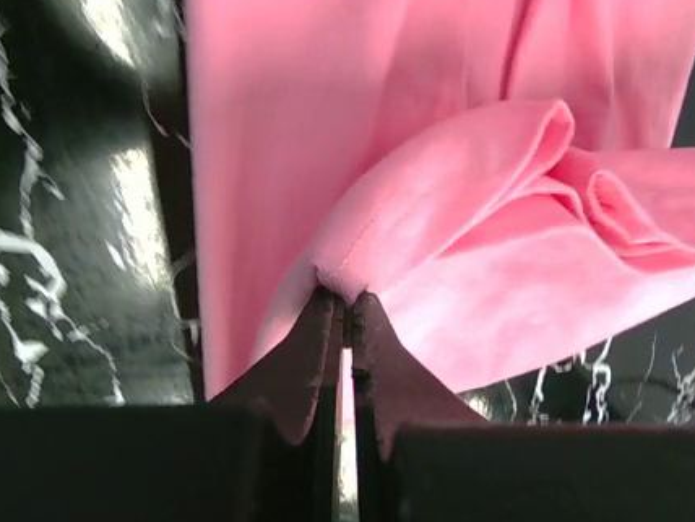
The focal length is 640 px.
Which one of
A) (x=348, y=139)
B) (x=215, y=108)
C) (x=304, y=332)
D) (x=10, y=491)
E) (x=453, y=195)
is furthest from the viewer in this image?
(x=348, y=139)

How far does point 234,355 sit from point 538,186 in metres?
0.116

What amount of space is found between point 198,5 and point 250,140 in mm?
41

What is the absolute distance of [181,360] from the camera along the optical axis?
22.7cm

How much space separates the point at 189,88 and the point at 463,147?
8.0 centimetres

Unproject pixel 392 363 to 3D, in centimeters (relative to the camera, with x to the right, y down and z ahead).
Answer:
(0.7, 1.5, 9.6)

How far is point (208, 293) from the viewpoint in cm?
20.9

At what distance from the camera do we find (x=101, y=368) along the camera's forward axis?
21.3 centimetres

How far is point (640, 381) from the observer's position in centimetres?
41.6

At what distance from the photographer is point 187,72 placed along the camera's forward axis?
0.179 m

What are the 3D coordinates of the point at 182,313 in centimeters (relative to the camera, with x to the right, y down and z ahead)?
(-5.6, 1.7, 21.8)

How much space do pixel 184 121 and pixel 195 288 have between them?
0.193ft

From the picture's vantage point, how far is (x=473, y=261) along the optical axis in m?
0.178

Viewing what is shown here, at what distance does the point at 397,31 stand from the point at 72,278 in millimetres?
127

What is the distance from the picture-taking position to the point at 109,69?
0.170 m

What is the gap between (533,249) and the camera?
0.622ft

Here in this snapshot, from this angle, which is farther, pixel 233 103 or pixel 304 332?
pixel 233 103

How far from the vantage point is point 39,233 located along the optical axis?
18.2cm

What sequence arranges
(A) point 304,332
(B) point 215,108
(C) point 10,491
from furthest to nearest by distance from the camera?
(B) point 215,108 > (A) point 304,332 > (C) point 10,491

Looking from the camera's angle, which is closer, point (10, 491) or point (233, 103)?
point (10, 491)

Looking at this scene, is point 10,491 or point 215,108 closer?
point 10,491

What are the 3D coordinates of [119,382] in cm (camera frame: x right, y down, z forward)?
(-7.8, 4.1, 21.9)

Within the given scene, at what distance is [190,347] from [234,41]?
108 mm
